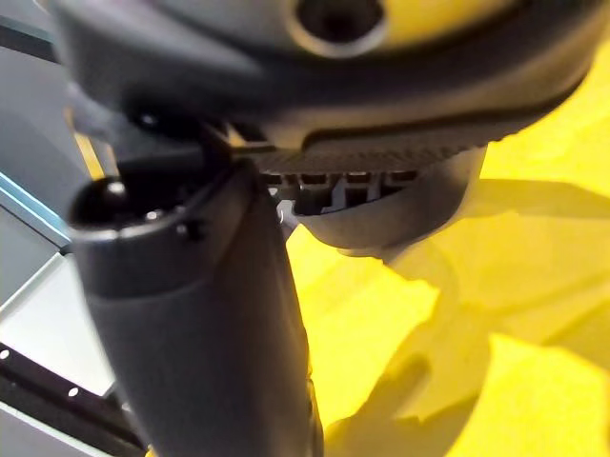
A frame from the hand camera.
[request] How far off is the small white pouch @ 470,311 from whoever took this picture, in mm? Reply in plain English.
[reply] I can't find the small white pouch in this picture.
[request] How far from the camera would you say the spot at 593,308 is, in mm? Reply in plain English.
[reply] The spot at 593,308 has a depth from the camera of 106 millimetres.
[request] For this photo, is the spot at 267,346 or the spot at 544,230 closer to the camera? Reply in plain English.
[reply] Of the spot at 267,346 and the spot at 544,230, nearest the camera position is the spot at 267,346.
